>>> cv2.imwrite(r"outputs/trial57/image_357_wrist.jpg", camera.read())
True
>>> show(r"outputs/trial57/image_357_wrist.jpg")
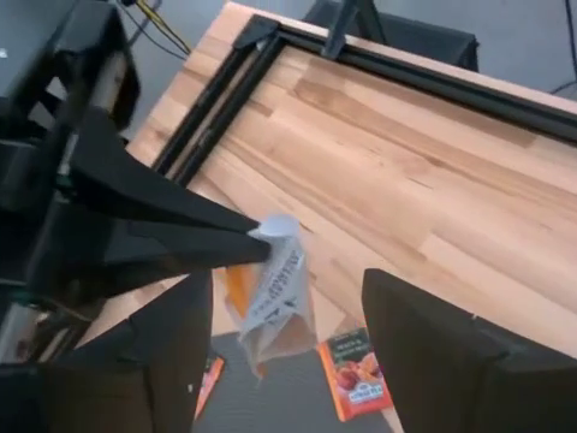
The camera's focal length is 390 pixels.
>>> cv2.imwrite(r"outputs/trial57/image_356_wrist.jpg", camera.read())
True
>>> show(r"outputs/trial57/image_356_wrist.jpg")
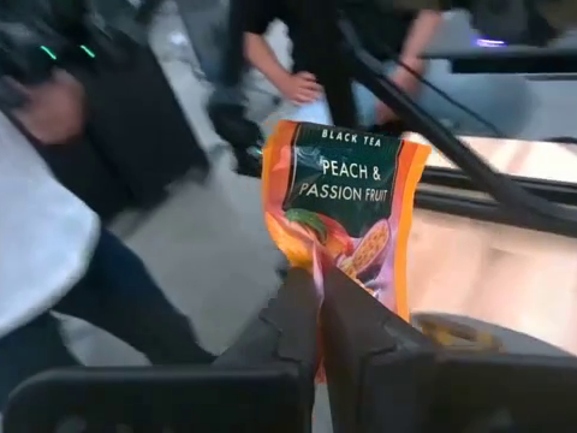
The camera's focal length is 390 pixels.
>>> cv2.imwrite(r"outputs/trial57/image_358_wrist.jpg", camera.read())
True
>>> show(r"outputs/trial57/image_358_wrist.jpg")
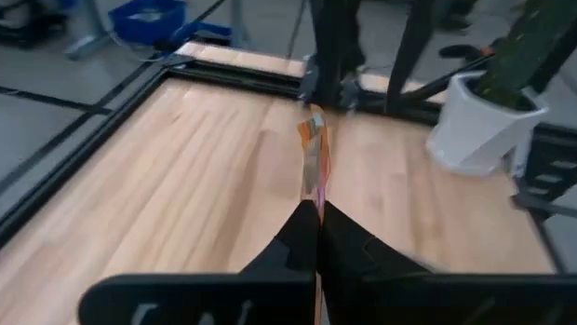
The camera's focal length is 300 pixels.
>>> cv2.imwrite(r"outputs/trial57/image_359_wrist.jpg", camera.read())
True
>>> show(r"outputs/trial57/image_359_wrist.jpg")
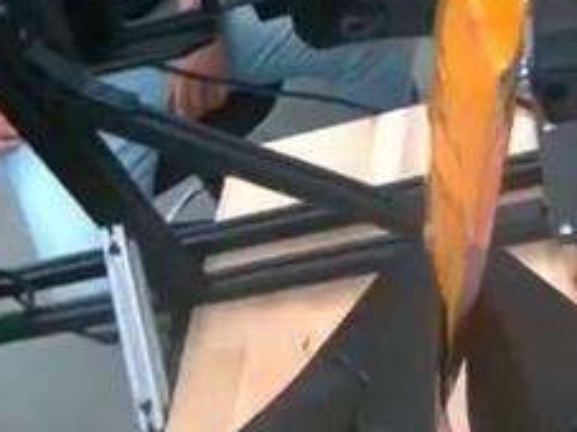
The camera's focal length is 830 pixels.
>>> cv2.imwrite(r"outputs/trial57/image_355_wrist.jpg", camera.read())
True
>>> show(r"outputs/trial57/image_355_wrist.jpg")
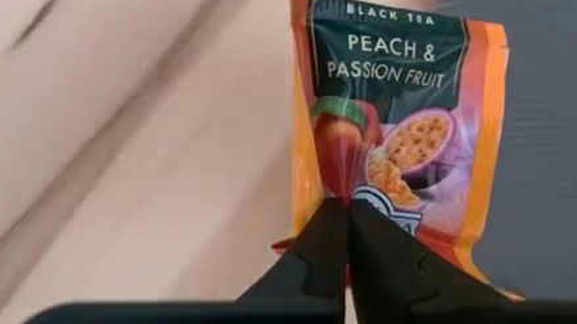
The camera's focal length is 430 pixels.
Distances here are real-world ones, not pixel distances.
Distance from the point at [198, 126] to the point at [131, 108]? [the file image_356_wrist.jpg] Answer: About 39.2 inches
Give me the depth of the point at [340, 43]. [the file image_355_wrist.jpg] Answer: About 4.0 inches
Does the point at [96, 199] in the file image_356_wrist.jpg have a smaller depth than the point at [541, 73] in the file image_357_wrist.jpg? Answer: No
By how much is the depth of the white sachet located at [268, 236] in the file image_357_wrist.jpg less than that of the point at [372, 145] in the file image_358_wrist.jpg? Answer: 17.2 inches
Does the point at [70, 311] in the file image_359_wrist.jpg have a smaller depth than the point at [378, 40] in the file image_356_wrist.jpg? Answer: No
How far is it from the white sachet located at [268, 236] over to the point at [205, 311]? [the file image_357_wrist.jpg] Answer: About 2.2 inches
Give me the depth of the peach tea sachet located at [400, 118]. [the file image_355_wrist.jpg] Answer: About 4.1 inches
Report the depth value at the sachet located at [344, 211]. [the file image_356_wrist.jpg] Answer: About 4.7 inches
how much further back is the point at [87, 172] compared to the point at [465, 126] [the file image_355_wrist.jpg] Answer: About 1.7 inches
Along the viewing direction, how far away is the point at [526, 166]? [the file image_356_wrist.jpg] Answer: About 21.9 inches
